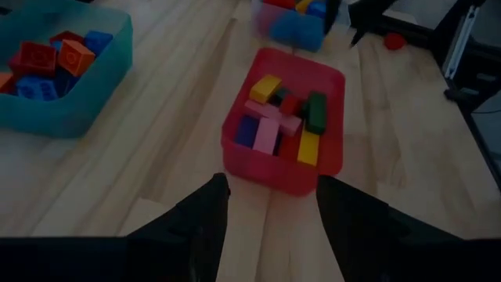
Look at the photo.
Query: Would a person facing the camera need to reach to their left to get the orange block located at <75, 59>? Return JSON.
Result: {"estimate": "no"}
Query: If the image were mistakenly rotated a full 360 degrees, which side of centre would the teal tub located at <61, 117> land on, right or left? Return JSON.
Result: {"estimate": "left"}
